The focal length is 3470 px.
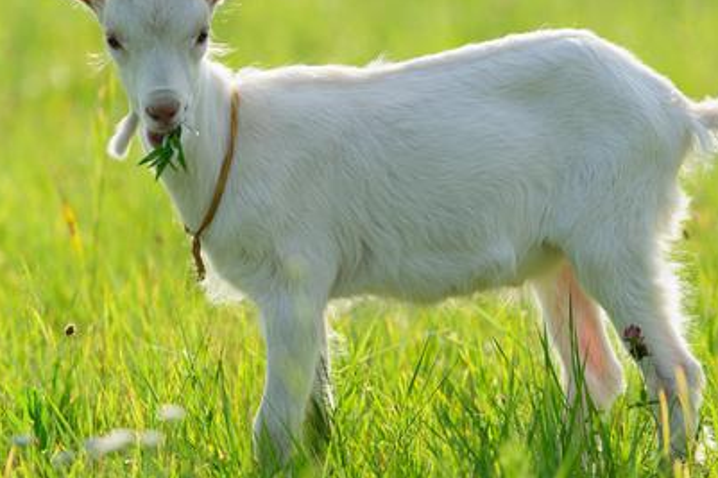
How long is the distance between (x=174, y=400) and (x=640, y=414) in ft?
4.66

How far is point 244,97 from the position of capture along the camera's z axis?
9.76m

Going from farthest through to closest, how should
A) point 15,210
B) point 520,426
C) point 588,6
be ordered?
point 588,6 → point 15,210 → point 520,426

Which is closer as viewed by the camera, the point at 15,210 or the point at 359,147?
the point at 359,147

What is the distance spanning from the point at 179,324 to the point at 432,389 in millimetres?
945

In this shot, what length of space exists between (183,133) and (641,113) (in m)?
1.31

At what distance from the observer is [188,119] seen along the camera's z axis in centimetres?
913

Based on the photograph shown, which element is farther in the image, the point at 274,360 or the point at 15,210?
the point at 15,210

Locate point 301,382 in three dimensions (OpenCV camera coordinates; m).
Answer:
(-0.15, 0.37, 8.96)

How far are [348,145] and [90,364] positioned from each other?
1246 mm

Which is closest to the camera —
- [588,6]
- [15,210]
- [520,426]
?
[520,426]

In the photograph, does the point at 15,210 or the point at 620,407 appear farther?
the point at 15,210

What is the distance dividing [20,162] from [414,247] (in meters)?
7.17

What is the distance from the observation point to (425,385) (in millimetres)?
9674

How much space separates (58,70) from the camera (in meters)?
20.3

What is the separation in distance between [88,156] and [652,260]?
270 cm

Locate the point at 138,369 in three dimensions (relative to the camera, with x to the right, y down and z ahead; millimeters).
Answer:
(-633, 376, 9979)

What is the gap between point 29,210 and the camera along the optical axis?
14626 millimetres

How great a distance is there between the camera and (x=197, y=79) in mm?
9146

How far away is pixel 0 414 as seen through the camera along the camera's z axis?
9.80 meters

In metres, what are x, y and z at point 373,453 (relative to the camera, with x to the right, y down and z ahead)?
(0.04, 0.56, 9.09)

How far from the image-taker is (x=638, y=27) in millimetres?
20801

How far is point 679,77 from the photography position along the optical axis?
1868 cm
